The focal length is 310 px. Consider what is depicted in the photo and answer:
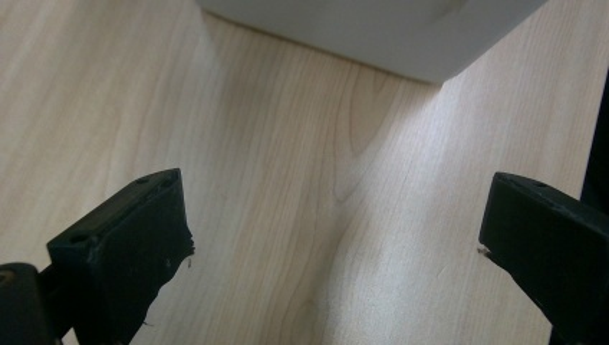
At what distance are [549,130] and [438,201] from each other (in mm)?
77

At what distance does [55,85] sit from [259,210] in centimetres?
13.9

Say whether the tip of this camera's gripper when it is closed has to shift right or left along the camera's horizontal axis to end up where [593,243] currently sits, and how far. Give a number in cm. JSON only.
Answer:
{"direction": "right", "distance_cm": 4.8}

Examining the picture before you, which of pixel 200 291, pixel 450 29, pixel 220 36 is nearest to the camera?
pixel 450 29

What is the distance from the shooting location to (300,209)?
16.8 cm

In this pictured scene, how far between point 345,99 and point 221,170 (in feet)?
0.261

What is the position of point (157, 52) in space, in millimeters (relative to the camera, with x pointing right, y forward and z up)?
(-86, 181, 70)

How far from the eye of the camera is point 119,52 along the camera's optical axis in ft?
0.595

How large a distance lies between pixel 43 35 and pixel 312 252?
20.1 centimetres

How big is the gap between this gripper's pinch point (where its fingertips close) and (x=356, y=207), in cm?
5.9

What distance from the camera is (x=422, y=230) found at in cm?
16.6

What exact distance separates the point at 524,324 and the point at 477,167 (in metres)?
0.083

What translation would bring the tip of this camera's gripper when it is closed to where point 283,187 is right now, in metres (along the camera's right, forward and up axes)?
(-0.021, 0.056, -0.001)

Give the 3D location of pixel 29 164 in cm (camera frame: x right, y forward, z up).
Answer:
(-15.2, 17.1, 0.5)

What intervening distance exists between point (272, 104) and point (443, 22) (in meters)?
0.093

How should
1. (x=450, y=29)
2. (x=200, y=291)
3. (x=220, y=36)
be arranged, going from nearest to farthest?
(x=450, y=29) < (x=200, y=291) < (x=220, y=36)

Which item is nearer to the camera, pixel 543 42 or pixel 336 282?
pixel 336 282

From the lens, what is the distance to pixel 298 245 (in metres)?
0.165

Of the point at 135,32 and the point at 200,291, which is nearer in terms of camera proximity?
the point at 200,291

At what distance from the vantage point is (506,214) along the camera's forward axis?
8.4 centimetres

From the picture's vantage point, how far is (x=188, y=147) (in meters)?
0.173

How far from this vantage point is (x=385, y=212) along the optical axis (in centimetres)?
16.8

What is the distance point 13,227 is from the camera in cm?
16.6

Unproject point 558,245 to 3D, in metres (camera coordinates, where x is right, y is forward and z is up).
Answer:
(0.056, 0.069, -0.016)

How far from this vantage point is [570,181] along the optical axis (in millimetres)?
170

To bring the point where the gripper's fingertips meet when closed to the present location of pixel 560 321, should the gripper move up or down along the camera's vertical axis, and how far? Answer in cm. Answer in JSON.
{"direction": "down", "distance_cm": 2.6}
